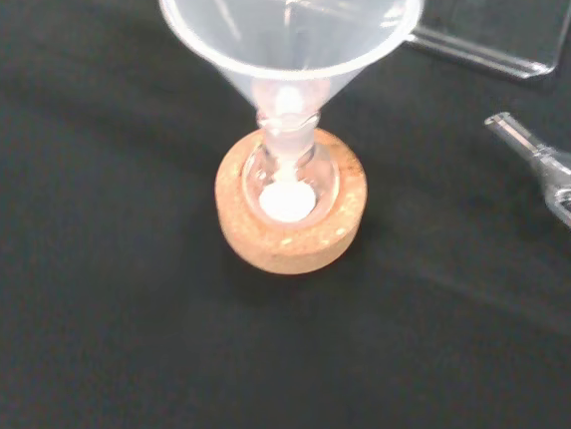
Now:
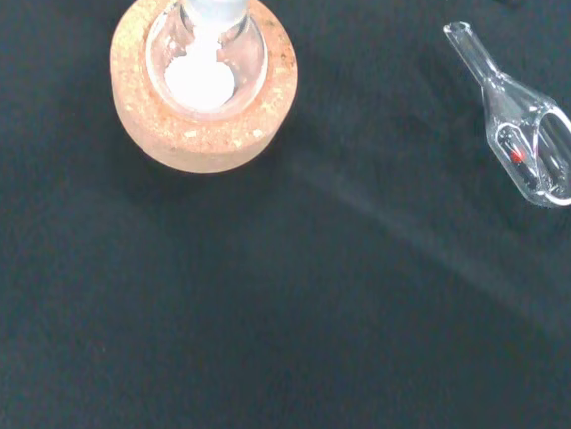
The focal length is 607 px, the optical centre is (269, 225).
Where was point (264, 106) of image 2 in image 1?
[342, 209]
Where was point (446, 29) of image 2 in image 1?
[488, 122]
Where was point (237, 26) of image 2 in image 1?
[309, 152]
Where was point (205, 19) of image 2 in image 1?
[284, 151]
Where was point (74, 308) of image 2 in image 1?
[212, 401]
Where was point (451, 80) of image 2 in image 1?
[503, 161]
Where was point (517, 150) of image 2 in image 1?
out of view
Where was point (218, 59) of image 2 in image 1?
[298, 179]
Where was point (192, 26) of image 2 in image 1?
[275, 159]
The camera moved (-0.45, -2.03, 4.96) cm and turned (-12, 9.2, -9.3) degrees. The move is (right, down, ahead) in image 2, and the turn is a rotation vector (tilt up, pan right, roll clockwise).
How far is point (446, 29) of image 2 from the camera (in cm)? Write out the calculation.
Match in image 1: (488, 122)
Lens distortion: small
Without the rotation = (488, 122) rotated by (12, -9.2, 9.3) degrees = (415, 23)
Shift in x = 415 − 446 = -31 px
Pixels from centre = 415 − 269 = 146 px
Depth = (focal length × move right − pixels from centre × move ahead) ÷ shift = (607 × (-0.45) − 146 × 4.96) ÷ (-31) = (-273.15 − 724.16) ÷ (-31) = -997.31 ÷ (-31) = 32.2 cm
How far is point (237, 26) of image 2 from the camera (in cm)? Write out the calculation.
Match in image 1: (309, 152)
Lens distortion: small
Without the rotation = (309, 152) rotated by (12, -9.2, 9.3) degrees = (234, 18)
Shift in y = 18 − 26 = -8 px, too small to triangulate
Depth ≈ 22.5 cm
